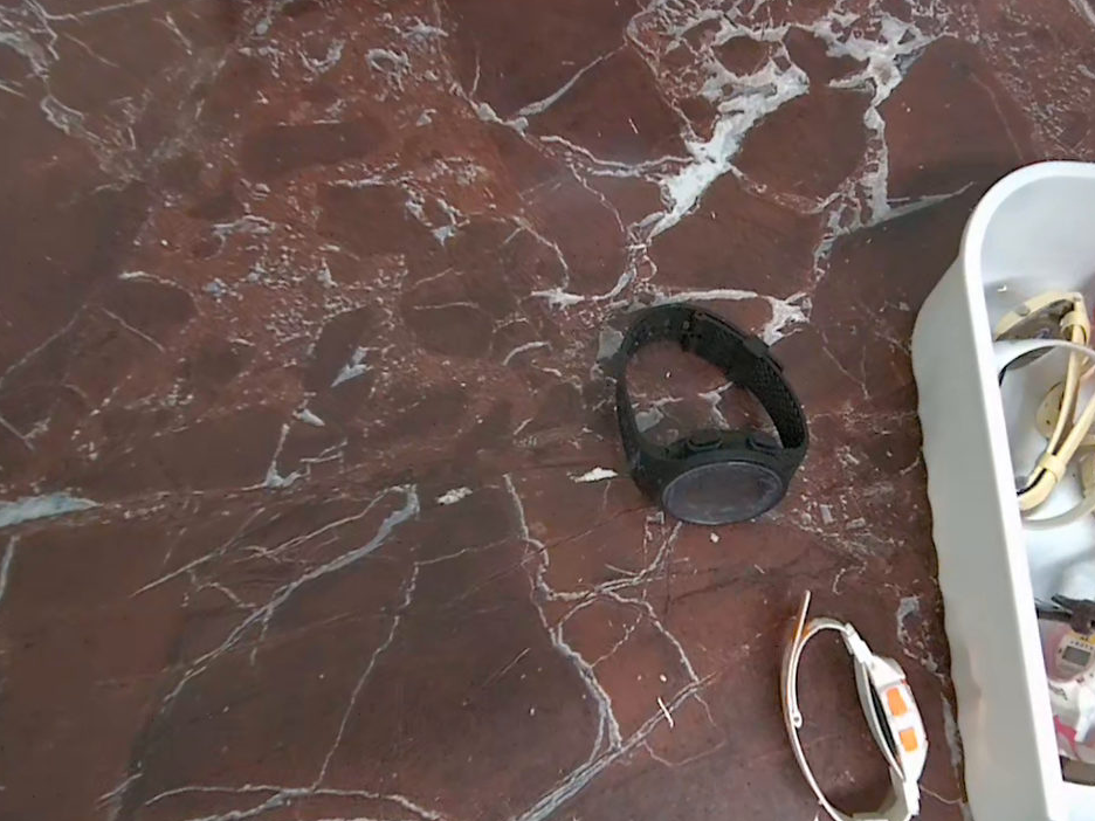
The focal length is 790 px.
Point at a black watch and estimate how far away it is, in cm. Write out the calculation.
Pixel: (717, 478)
Edge pixels: (692, 306), (728, 522)
Apparent size = sqrt((728 - 692)**2 + (522 - 306)**2) = 219 px
Actual size ~ 7.6 cm
Depth = focal length * actual size / apparent size = 790 * 7.6 / 219 = 27.4 cm
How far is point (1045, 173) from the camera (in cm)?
27.4
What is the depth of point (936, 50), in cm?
37.5
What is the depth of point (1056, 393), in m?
0.290
